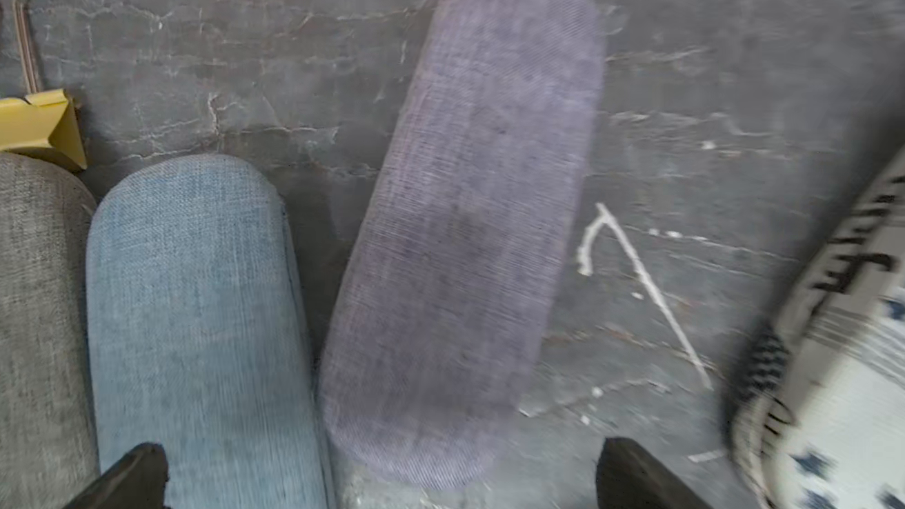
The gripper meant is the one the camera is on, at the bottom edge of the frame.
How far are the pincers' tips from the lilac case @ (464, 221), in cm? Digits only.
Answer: 6.7
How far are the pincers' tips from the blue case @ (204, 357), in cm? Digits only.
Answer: 6.3
